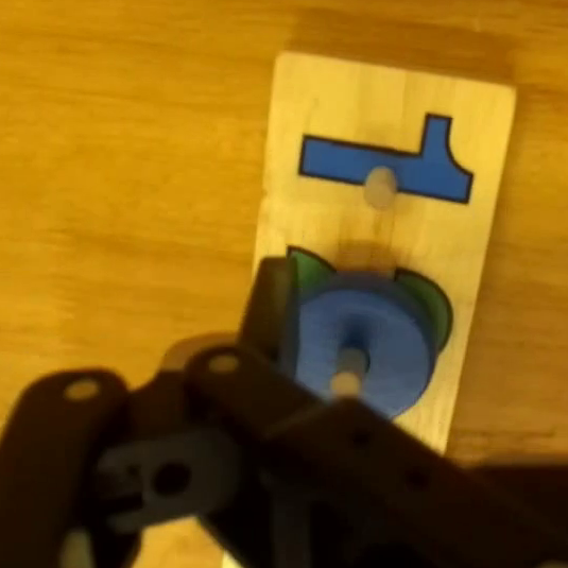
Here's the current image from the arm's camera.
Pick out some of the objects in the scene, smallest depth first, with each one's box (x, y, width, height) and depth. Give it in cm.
blue wooden disc: [294, 272, 142, 145]; 17.7 cm
wooden peg board: [255, 52, 260, 399]; 18.7 cm

